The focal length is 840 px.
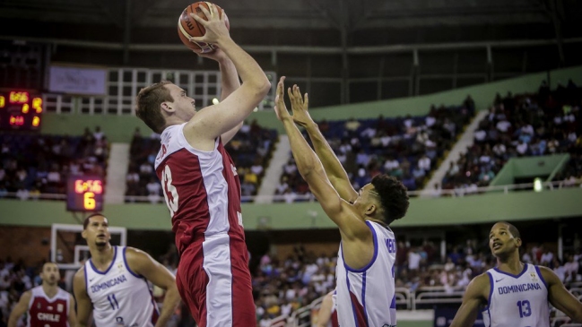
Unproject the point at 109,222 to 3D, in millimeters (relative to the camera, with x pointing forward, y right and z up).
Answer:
(30719, -6617, -2162)

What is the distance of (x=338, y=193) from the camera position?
258 inches

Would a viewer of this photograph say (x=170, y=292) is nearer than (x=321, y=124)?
Yes

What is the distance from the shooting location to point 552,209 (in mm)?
27516

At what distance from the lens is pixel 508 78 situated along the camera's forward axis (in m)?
37.1

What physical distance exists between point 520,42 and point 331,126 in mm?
9485

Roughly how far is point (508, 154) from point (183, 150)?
25877 mm

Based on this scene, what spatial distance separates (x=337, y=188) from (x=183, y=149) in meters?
1.93

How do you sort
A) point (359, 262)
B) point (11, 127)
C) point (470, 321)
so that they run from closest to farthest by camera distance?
point (359, 262) < point (470, 321) < point (11, 127)

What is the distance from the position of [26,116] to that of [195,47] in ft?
79.2

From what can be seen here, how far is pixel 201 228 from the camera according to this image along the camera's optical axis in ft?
17.5

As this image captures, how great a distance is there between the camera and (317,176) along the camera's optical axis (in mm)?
6027

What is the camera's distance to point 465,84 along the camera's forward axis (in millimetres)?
38188

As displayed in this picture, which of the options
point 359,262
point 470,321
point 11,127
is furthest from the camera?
point 11,127

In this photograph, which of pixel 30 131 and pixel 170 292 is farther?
pixel 30 131

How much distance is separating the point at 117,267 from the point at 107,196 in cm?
2441

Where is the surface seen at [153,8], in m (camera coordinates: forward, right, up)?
(39.03, -6.37, 7.20)

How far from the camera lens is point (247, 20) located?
39750 millimetres

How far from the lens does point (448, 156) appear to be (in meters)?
32.1

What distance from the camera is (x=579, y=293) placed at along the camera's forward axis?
21.8 m

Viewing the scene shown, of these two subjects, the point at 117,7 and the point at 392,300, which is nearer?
the point at 392,300

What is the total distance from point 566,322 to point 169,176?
54.8ft

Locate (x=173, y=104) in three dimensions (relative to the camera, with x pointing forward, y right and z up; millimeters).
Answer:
(5605, -783, 394)
